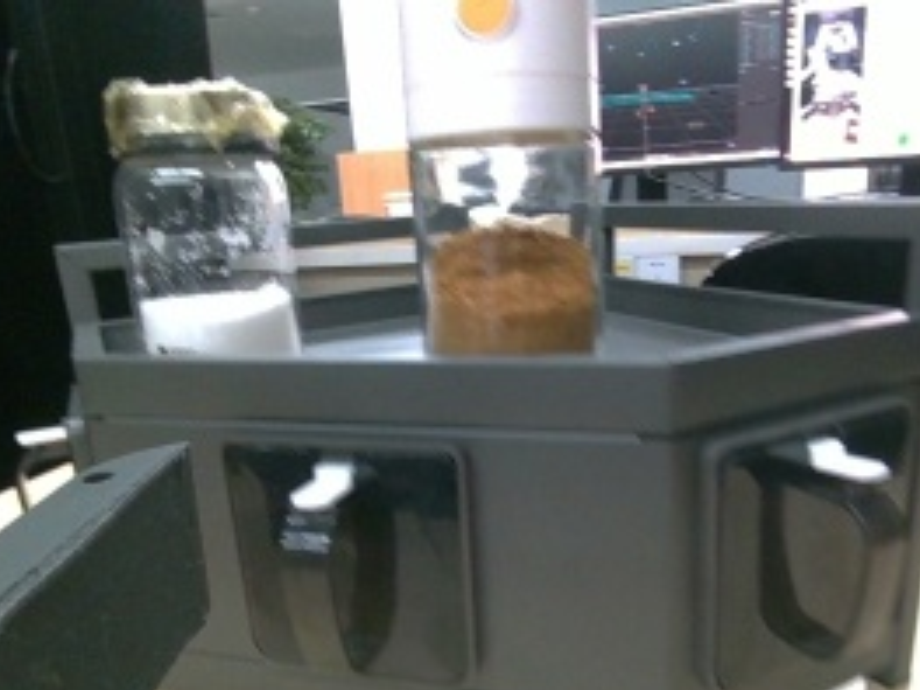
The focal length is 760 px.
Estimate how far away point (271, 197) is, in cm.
28.6
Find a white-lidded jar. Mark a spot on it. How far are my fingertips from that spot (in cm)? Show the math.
Where the fingertips would meet: pixel (562, 465), depth ≈ 11.2 cm
White-lidded jar: pixel (494, 54), depth ≈ 22.0 cm
Forward = object depth - fingertip depth = 22.0 - 11.2 = 10.8 cm
Right of the fingertips ≈ -1.1 cm
Down from the fingertips ≈ -11.3 cm
Distance = √(forward² + right² + down²) = √(10.8² + (-1.1)² + (-11.3)²) = 15.7 cm
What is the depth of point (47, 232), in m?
1.496
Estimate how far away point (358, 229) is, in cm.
42.5
